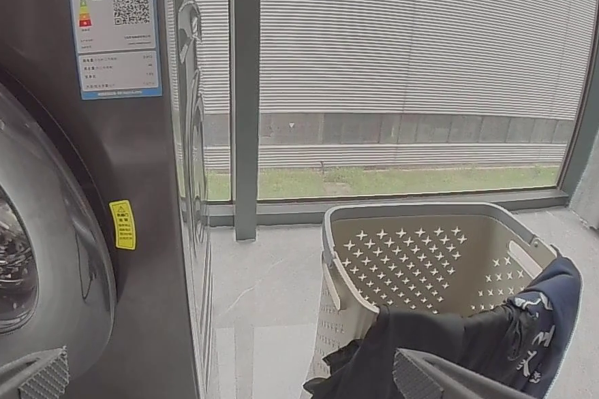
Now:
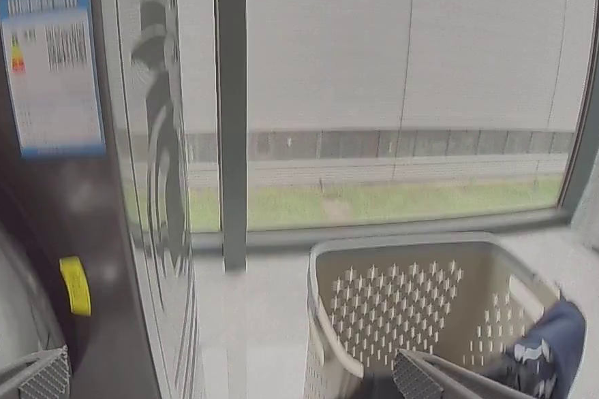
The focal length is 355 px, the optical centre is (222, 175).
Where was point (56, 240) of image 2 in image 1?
[107, 185]
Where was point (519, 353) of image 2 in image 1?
[519, 302]
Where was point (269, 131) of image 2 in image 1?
[273, 113]
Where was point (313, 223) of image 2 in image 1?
[322, 197]
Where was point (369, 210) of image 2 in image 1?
[372, 186]
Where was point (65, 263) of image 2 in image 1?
[115, 206]
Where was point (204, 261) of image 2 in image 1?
[216, 231]
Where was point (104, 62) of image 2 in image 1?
[163, 21]
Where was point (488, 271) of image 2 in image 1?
[490, 236]
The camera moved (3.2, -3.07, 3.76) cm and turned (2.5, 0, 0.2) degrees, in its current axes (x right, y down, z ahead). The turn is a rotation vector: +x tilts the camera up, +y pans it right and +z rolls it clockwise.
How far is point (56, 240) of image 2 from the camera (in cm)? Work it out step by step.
Match in image 1: (107, 185)
Lens distortion: too large to triangulate
Estimated depth ≈ 26.4 cm
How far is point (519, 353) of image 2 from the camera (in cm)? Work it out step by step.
Match in image 1: (519, 302)
Lens distortion: too large to triangulate
Estimated depth ≈ 32.7 cm
